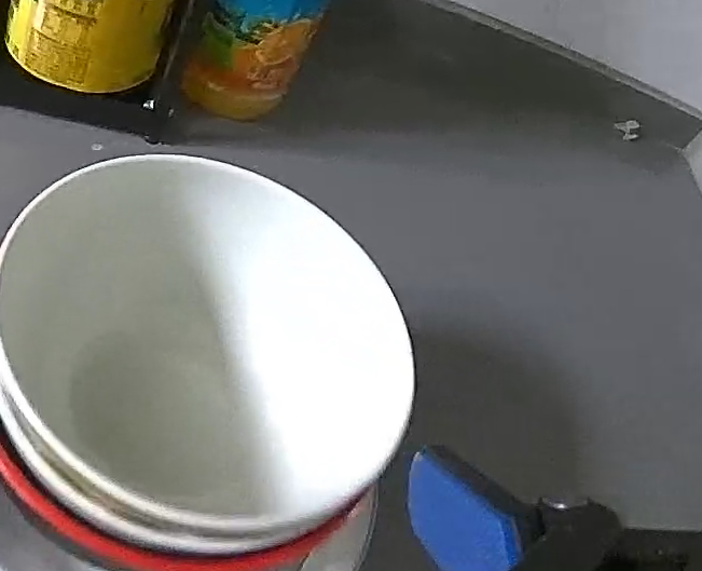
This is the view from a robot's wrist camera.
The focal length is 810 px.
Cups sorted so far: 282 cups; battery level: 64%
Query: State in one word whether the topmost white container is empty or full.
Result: Empty
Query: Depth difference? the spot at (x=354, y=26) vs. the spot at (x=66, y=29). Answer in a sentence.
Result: It's 0.260 meters deeper.
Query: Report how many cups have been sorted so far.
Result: So far, 282 cups have been sorted.
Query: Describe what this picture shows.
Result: A stack of white cups or tubs with a red one beneath sits over a grey surface, with a blue-padded gripper finger at the bottom and yellow and orange containers at the top left.
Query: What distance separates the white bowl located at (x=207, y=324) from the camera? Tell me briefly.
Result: Close to 0.350 meters.
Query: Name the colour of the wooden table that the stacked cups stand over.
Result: It's a plain grey surface, not visibly wooden.
